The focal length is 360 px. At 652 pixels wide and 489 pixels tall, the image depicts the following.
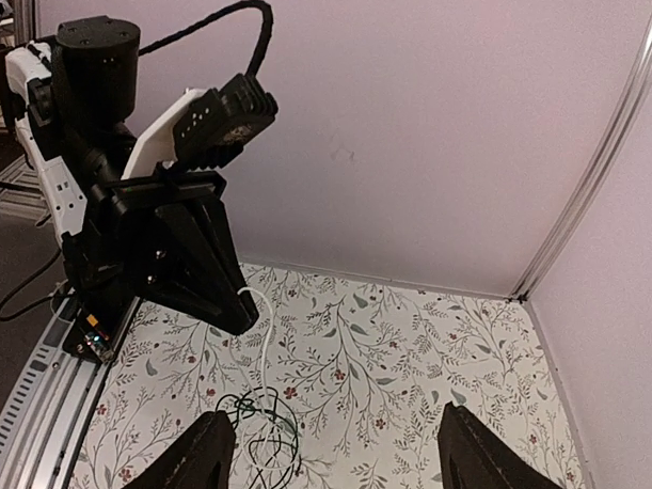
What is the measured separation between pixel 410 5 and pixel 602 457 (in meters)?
0.74

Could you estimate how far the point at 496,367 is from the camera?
0.54 metres

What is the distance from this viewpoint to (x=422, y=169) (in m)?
0.57

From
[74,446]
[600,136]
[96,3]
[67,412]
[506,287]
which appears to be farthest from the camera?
[506,287]

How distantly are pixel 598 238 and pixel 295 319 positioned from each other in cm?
54.7

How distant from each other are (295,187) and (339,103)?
0.17m

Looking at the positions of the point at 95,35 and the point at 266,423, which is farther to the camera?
the point at 266,423

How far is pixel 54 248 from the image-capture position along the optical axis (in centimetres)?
55.0

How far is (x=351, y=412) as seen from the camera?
446mm

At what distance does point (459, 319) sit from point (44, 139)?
0.64 metres

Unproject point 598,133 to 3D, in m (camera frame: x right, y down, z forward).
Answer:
(0.479, -0.194, 0.496)

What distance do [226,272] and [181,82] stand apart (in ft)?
1.43

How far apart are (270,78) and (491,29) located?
0.33 meters

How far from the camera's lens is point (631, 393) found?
37.9 cm

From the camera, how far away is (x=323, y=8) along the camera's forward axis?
16.67 inches

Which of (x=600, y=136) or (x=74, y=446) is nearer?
(x=74, y=446)

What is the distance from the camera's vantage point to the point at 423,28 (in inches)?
16.97

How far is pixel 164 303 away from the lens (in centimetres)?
20.2

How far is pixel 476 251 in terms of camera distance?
67.3 centimetres

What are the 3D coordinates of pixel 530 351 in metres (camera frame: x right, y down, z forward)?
(0.374, 0.197, 0.574)

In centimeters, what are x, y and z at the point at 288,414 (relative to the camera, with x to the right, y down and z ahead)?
(-4.8, 21.7, 42.8)

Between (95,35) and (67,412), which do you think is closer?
(95,35)

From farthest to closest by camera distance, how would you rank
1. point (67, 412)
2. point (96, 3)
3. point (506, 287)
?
1. point (506, 287)
2. point (96, 3)
3. point (67, 412)
